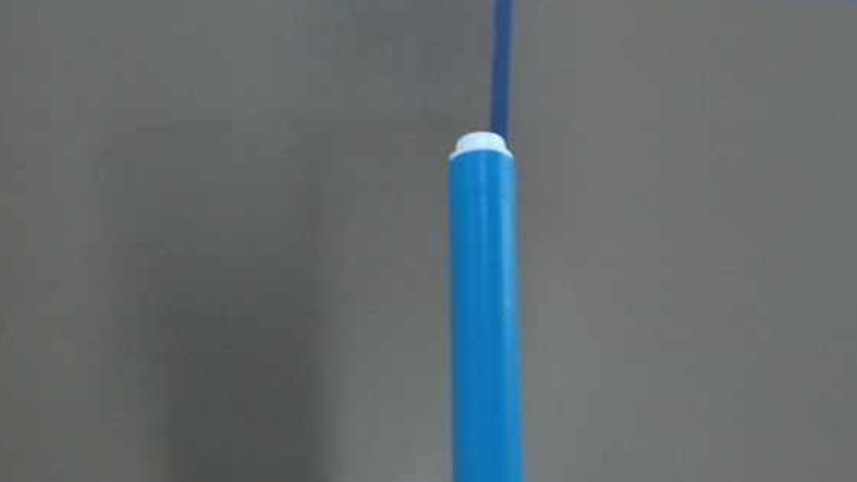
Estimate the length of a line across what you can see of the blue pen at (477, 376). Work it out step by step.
Physical span: about 1.5 cm
Edges: (454, 377), (519, 376)
Span in pixels = sqrt((519 - 454)^2 + (377 - 376)^2) = 65 px
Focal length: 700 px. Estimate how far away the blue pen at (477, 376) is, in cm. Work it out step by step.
Distance from the camera = focal length * physical span / span in pixels = 700 * 1.5 / 65 = 16.2 cm
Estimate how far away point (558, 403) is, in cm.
40.0
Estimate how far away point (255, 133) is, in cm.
40.1
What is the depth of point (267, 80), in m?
0.403
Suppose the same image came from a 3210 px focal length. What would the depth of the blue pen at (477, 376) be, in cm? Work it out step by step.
Distance from the camera = focal length * physical span / span in pixels = 3210 * 1.5 / 65 = 74.1 cm
